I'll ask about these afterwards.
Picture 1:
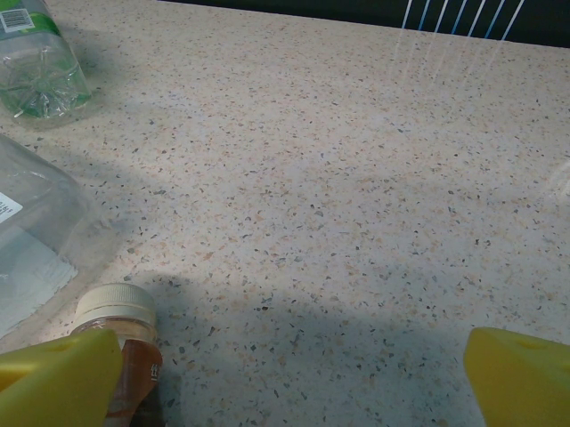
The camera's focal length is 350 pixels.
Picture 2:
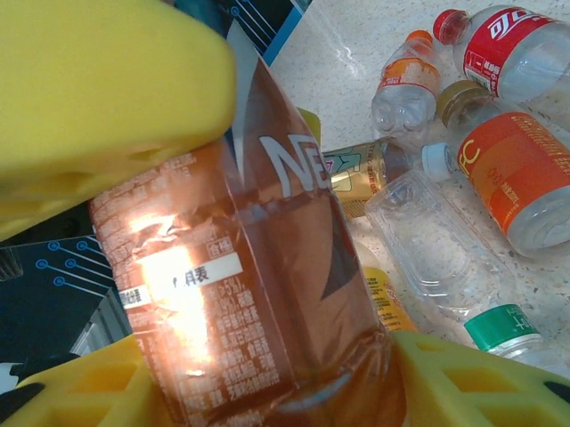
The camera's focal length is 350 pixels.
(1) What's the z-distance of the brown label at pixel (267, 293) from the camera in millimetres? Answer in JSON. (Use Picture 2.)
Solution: {"result_mm": 57}
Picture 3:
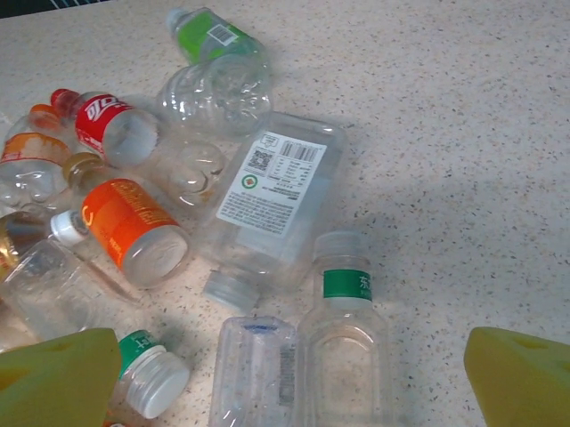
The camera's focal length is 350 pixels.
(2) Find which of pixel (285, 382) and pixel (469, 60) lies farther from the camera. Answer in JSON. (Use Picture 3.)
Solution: {"result": "pixel (469, 60)"}
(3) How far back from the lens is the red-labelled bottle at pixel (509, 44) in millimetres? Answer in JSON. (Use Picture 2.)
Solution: {"result_mm": 256}
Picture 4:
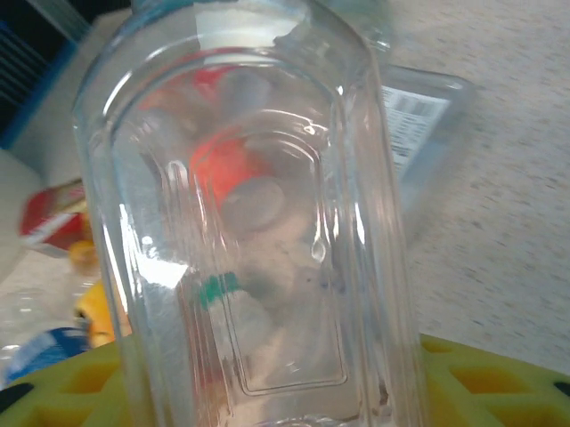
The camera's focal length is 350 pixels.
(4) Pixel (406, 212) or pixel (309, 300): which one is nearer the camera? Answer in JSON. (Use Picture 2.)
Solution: {"result": "pixel (309, 300)"}
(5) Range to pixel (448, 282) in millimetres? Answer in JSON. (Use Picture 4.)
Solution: {"result_mm": 233}
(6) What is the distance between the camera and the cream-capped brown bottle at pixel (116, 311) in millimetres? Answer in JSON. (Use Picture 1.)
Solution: {"result_mm": 143}
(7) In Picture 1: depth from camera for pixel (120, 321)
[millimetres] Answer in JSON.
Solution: {"result_mm": 140}
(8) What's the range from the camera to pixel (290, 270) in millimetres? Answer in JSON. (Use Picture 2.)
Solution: {"result_mm": 60}
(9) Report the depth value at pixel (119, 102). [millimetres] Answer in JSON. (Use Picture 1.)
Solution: {"result_mm": 277}
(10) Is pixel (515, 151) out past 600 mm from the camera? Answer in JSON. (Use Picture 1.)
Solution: {"result": false}
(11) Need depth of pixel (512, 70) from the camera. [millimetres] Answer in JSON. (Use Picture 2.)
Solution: {"result_mm": 260}
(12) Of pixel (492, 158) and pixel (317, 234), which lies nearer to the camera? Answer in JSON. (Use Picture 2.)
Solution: {"result": "pixel (317, 234)"}
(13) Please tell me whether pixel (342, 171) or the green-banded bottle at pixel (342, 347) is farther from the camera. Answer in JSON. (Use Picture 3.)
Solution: {"result": "pixel (342, 171)"}
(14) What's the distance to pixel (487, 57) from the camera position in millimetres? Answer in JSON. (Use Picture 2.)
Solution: {"result_mm": 272}
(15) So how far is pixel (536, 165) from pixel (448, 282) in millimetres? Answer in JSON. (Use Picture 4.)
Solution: {"result_mm": 108}
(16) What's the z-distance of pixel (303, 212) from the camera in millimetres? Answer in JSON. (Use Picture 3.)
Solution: {"result_mm": 252}
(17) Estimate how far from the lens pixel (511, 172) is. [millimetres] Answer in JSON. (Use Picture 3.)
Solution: {"result_mm": 288}
